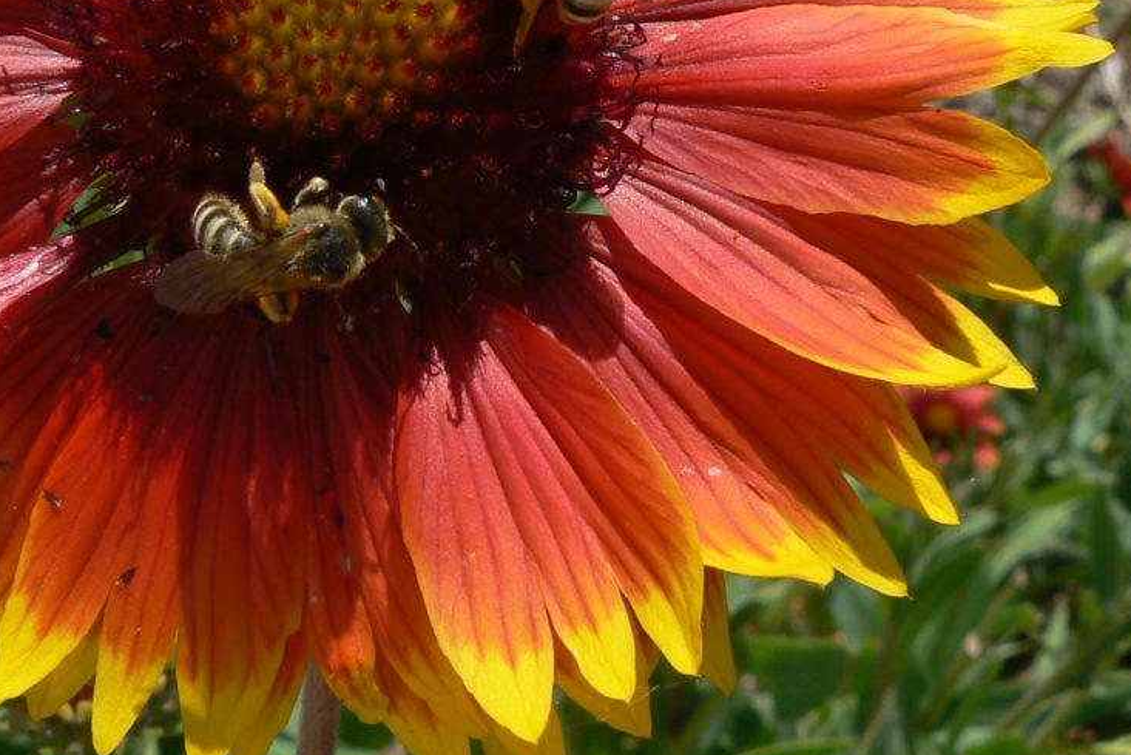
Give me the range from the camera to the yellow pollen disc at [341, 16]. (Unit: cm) That's 16.1 cm.
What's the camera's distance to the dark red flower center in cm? Maybe 16.0 cm.
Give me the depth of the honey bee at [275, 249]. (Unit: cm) I'd estimate 14.8 cm.
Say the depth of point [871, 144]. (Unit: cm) It's about 15.7 cm away.
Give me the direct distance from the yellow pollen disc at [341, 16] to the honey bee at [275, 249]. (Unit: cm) That's roughly 1.8 cm.
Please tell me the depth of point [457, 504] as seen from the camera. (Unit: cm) 15.3 cm or so.
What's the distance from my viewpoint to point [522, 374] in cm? Roughly 15.7 cm.
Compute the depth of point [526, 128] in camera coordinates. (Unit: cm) About 16.4 cm.
